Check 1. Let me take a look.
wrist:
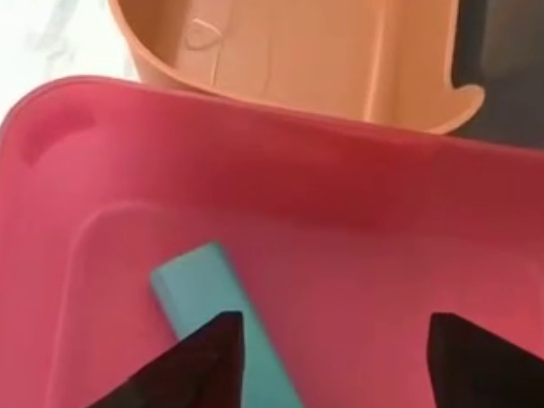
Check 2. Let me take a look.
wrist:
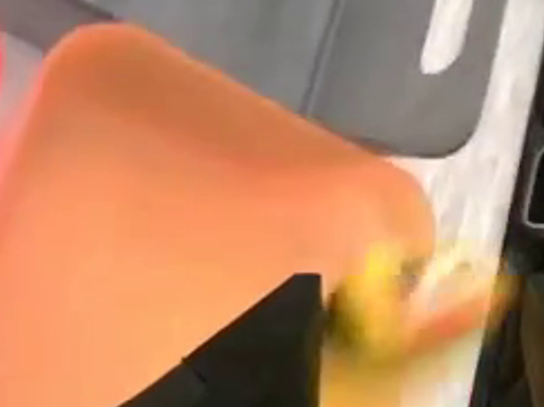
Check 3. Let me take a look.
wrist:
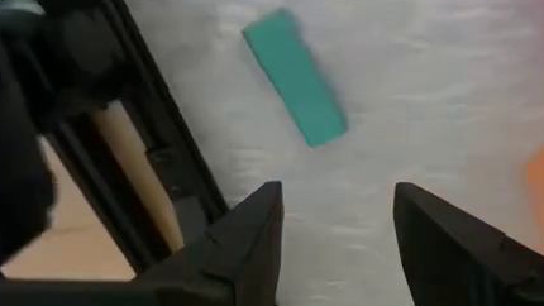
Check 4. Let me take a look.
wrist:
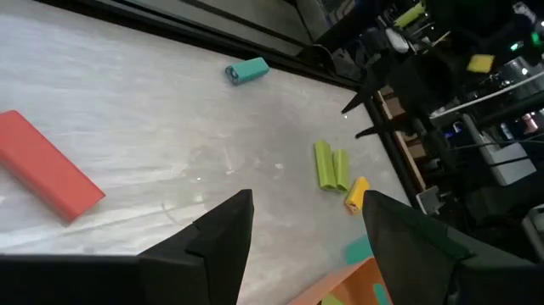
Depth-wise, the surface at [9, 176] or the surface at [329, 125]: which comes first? The surface at [9, 176] sits closer.
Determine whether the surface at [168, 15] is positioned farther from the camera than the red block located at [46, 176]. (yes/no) yes
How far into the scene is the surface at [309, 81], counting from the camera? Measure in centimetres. The surface at [309, 81] sits about 50.9 cm away.
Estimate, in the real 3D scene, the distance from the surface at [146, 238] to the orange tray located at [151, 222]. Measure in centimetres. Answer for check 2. Estimated: 0.5 cm.
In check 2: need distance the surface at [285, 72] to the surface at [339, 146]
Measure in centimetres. Best guess: 7.2 cm.
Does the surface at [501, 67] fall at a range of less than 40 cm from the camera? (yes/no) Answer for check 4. yes
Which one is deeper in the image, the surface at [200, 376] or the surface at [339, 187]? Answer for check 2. The surface at [339, 187] is further.
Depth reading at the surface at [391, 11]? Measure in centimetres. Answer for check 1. About 22.6 cm from the camera.
